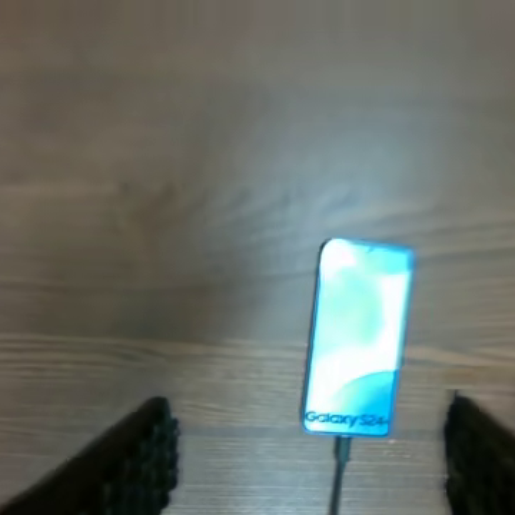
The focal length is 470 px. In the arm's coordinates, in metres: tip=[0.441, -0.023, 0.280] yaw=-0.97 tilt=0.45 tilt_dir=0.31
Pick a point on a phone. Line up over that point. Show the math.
Phone: pixel (364, 266)
Spot straight below the gripper: (247, 291)
Error right in the picture ~ 0.094 m
Error up in the picture ~ 0.020 m
Picture right, in the arm's axes = (cos(yaw), sin(yaw)) = (cos(-0.97), sin(-0.97)) = (0.565, -0.825)
Picture up, in the arm's axes = (-sin(yaw), cos(yaw)) = (0.825, 0.565)
Move = error right * picture right + error up * picture up = 0.094 * (0.565, -0.825) + 0.020 * (0.825, 0.565) = (0.070, -0.066) m
Goal = tip + move = (0.441, -0.023) + (0.070, -0.066) = (0.511, -0.089) m
Length of the move = sqrt(0.070**2 + (-0.066)**2) = 0.096 m
Already lined up (within 0.02 m)? 0.096 >= 0.02, so no
